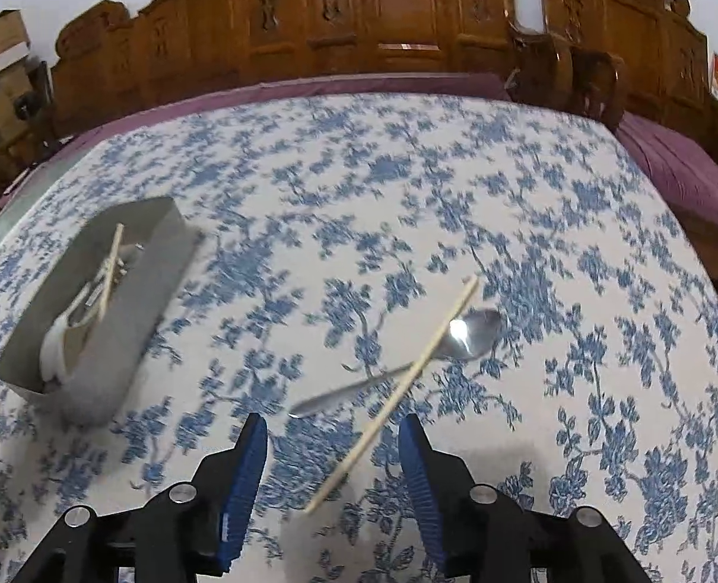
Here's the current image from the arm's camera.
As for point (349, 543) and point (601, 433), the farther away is point (601, 433).
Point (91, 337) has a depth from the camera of 19.0 centimeters.
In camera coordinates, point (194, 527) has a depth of 6.1 centimeters.
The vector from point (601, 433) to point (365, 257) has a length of 21.7 centimeters.
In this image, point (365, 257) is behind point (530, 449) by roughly 11.4 centimeters.
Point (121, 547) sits 5.2 centimeters from the camera.
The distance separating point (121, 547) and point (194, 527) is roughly 1.9 centimeters.
